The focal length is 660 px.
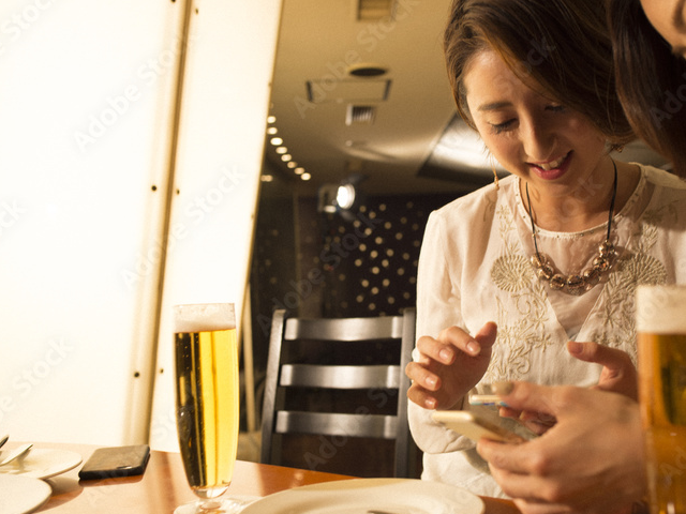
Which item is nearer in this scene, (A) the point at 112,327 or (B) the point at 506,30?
(B) the point at 506,30

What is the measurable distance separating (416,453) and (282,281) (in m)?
7.82

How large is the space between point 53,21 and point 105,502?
155cm

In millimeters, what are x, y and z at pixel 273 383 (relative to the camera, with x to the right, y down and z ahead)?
(-187, 350, 1856)

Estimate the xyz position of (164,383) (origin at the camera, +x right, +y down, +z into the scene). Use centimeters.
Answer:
(-67, 49, 262)

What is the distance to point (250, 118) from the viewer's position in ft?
11.7

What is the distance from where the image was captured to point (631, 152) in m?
9.27

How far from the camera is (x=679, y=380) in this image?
51 cm

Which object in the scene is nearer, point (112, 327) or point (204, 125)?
point (112, 327)

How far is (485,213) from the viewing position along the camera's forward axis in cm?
186

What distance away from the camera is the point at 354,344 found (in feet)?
33.4

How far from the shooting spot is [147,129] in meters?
2.49

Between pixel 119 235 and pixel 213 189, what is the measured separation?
0.67 meters

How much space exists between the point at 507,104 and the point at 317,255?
435 inches

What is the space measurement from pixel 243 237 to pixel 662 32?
2.68m

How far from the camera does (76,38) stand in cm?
215

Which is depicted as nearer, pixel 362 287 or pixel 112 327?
pixel 112 327

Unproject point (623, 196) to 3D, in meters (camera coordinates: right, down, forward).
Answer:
(0.73, -0.16, 1.67)

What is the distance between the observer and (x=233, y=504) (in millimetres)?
940

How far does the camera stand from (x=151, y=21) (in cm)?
246

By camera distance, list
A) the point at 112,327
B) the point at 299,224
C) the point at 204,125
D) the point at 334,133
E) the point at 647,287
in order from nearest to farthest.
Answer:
the point at 647,287 → the point at 112,327 → the point at 204,125 → the point at 334,133 → the point at 299,224

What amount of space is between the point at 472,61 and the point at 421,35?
4234 millimetres

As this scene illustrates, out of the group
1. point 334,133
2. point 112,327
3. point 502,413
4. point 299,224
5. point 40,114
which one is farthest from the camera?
point 299,224
